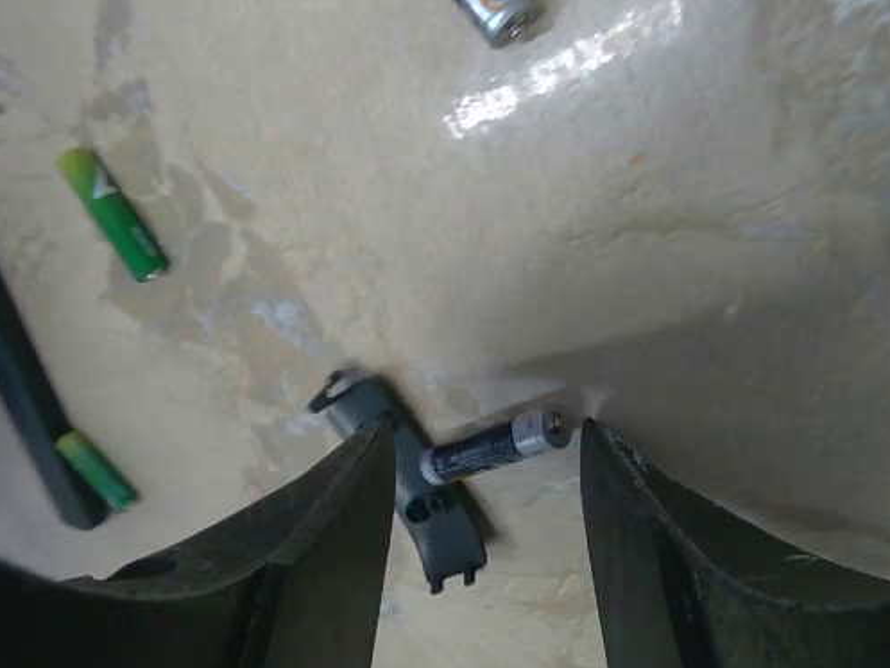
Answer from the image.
(1) If the small green cylinder @ (131, 239) were pushed straight away from the battery @ (502, 9), which way would it move from the camera's view, left or right?
A. left
B. right
Solution: A
(2) After rotating the frame by 180°, which direction from the battery @ (502, 9), left or right, would you look to find the small green cylinder @ (131, 239)?
A. right
B. left
Solution: A
